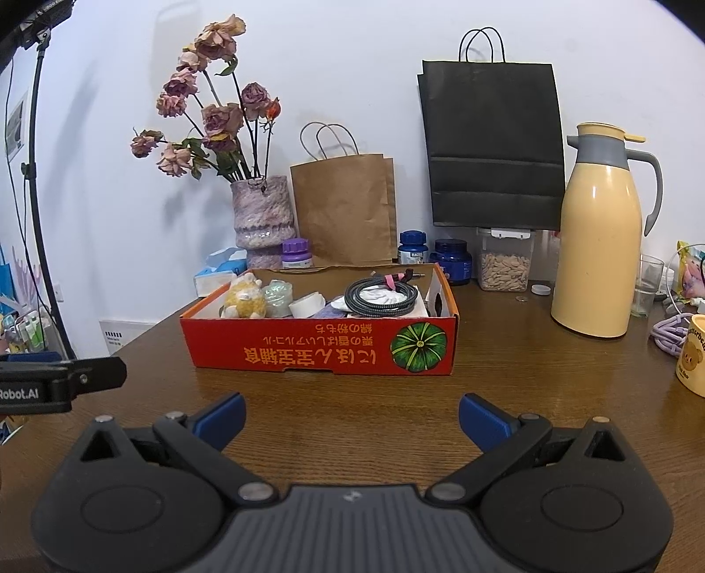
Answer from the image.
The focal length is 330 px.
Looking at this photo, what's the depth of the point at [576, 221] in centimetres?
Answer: 36.4
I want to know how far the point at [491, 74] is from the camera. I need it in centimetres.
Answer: 42.4
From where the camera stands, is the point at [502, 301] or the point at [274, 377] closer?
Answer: point at [274, 377]
